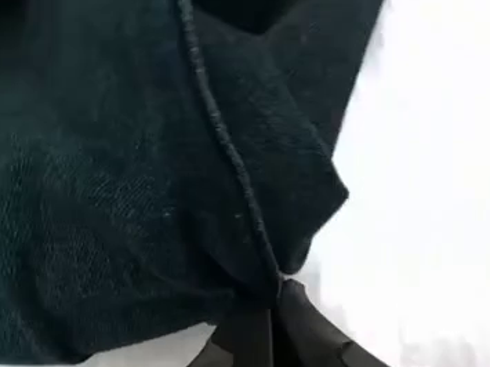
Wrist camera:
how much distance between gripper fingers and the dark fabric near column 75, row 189 The dark fabric near column 75, row 189 is located 56 millimetres from the end effector's fingertips.
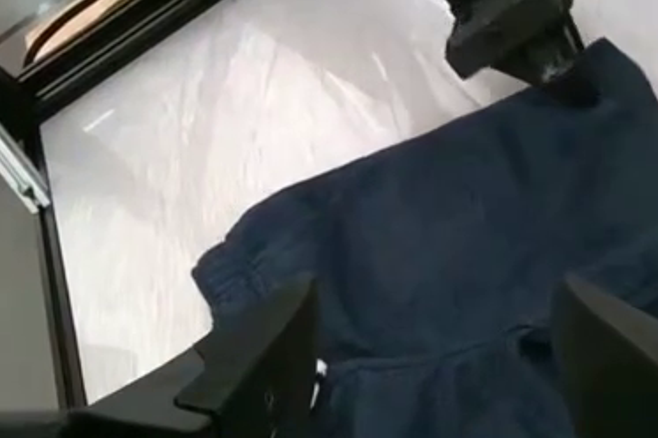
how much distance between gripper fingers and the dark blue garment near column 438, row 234 The dark blue garment near column 438, row 234 is located 244 millimetres from the end effector's fingertips.
